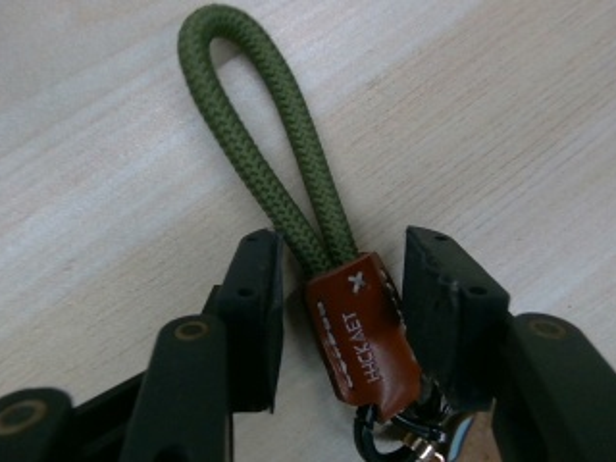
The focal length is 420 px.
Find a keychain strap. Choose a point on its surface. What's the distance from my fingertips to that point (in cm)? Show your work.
Where the fingertips would meet: at (345, 259), depth ≈ 11.4 cm
Keychain strap: at (218, 22), depth ≈ 9.9 cm
Ahead = object depth - fingertip depth = 9.9 - 11.4 = -1.5 cm
Right of the fingertips ≈ -3.1 cm
Down from the fingertips ≈ -5.7 cm
Total distance = √(ahead² + right² + down²) = √((-1.5)² + (-3.1)² + (-5.7)²) = 6.7 cm
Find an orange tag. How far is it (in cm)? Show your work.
Pixel: (351, 295)
Edge pixels: (340, 268), (390, 416)
Apparent size = √((390 - 340)² + (416 - 268)²) = 156 px
Real size ≈ 3.6 cm
Distance from the camera = focal length × real size / apparent size = 420 × 3.6 / 156 = 9.7 cm
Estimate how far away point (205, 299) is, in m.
0.109
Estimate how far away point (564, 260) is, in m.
0.120
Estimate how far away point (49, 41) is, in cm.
10.0
